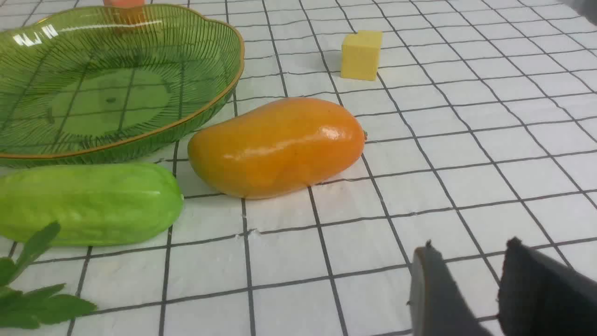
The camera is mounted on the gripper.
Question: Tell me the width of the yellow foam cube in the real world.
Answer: approx. 3.6 cm

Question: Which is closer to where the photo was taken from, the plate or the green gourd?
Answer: the green gourd

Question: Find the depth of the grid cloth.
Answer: approx. 31.5 cm

